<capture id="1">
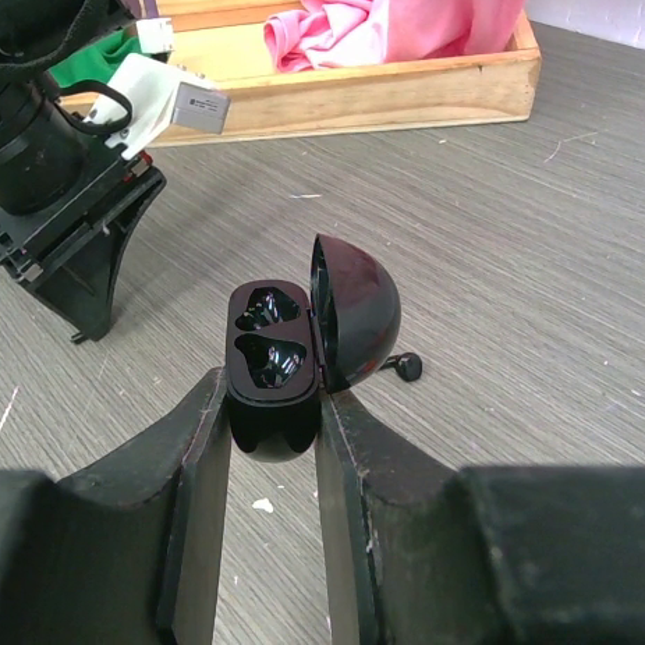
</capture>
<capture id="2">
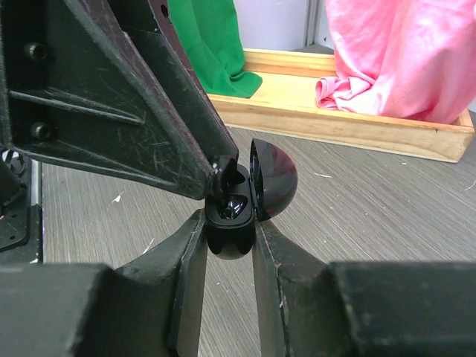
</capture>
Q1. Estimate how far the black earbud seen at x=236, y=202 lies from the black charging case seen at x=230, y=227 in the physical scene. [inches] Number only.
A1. 0.5

